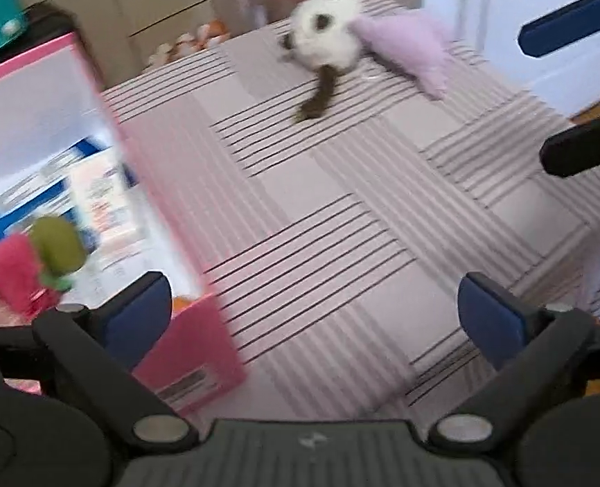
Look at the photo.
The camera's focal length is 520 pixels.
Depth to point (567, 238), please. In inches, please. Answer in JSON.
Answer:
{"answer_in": 13.8}
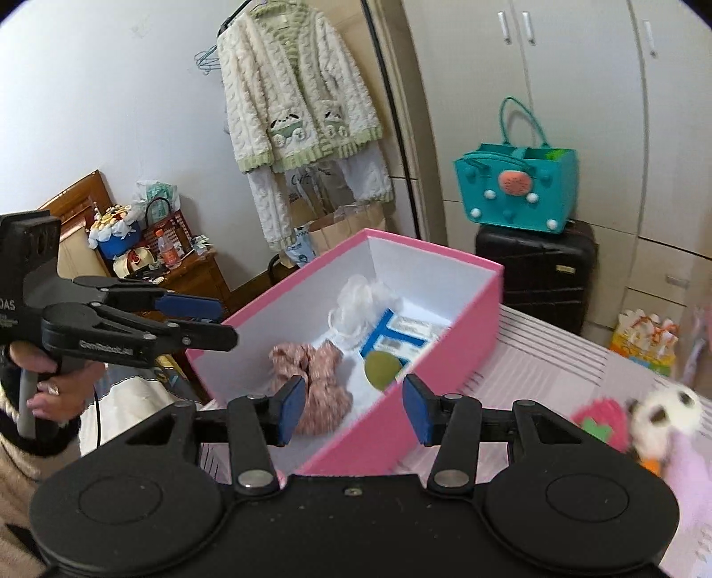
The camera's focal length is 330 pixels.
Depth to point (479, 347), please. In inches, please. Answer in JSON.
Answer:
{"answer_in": 13.1}
